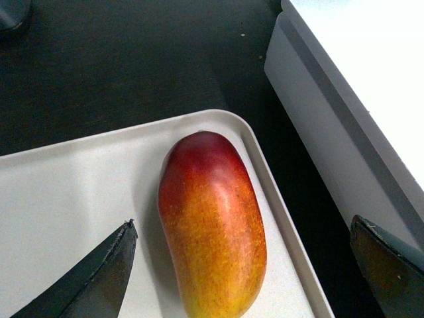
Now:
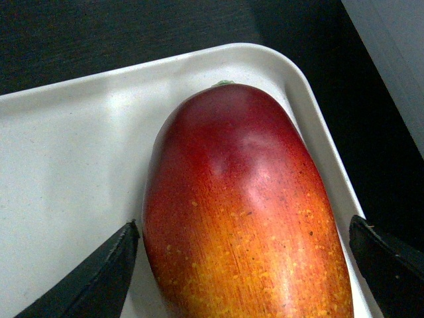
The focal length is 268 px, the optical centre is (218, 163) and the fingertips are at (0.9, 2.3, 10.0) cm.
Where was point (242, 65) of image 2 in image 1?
[213, 121]
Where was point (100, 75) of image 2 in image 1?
[129, 128]
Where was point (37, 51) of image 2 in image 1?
[87, 114]
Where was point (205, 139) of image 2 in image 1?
[190, 156]
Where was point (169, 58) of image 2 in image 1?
[171, 118]
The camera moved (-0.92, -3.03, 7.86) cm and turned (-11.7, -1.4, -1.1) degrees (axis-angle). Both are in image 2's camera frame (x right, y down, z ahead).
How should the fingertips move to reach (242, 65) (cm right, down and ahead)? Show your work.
Match in image 1: (213, 121)
Lens distortion: small
With the camera's turn undone = (213, 121) rotated by (11.7, 1.4, 1.1) degrees = (221, 62)
Parallax in x = 221 - 242 = -21 px
Pixels from centre = 221 - 218 = 3 px
Depth = (focal length × move right - pixels from centre × move ahead) / parallax = (268 × (-0.92) - 3 × 7.86) / (-21) = (-246.56 - 23.58) / (-21) = -270.14 / (-21) = 12.9 cm
Right of the camera = (x - centre x) × depth / focal length = (242 - 218) × 12.9 / 268 = 1.2 cm
Down from the camera = (y - centre y) × depth / focal length = (65 - 163) × 12.9 / 268 = -4.7 cm
Offset = (right, down, depth) - fingertips = (1.2, -4.7, 12.9) - (0.9, 2.3, 10.0) = (0.3, -7.0, 2.9) cm
Between the fingers? no
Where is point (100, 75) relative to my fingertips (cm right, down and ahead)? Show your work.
Match in image 1: (129, 128)
Lens distortion: small
With the camera's turn undone = (129, 128) rotated by (11.7, 1.4, 1.1) degrees = (133, 69)
Parallax in x = 133 - 100 = 33 px
Pixels from centre = 133 - 218 = -85 px
Depth = (focal length × move right - pixels from centre × move ahead) / parallax = (268 × (-0.92) - (-85) × 7.86) / 33 = (-246.56 - (-668.1)) / 33 = 421.54 / 33 = 12.8 cm
Right of the camera = (x - centre x) × depth / focal length = (100 - 218) × 12.8 / 268 = -5.6 cm
Down from the camera = (y - centre y) × depth / focal length = (75 - 163) × 12.8 / 268 = -4.2 cm
Offset = (right, down, depth) - fingertips = (-5.6, -4.2, 12.8) - (0.9, 2.3, 10.0) = (-6.5, -6.5, 2.8) cm
Between the fingers? no
